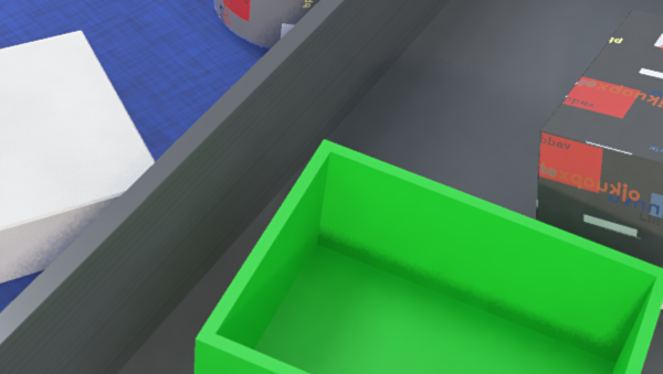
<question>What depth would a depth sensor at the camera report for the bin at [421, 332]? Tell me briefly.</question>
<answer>The scene depth at the bin at [421, 332] is 17.2 inches.</answer>
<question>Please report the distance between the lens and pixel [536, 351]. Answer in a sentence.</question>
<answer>In this image, the depth of pixel [536, 351] is roughly 17.2 inches.</answer>
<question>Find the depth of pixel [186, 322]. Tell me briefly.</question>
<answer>Pixel [186, 322] has a depth from the camera of 17.1 inches.</answer>
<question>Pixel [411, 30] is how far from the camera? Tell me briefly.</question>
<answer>The scene depth at pixel [411, 30] is 21.2 inches.</answer>
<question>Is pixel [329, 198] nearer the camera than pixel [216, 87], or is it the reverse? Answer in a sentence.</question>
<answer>Comparing how far pixel [329, 198] and pixel [216, 87] are from the camera, the nearer is pixel [329, 198].</answer>
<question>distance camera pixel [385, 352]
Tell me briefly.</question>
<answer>The camera is separated from pixel [385, 352] by 16.9 inches.</answer>
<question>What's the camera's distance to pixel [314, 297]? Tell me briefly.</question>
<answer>The camera sees pixel [314, 297] at a depth of 17.4 inches.</answer>
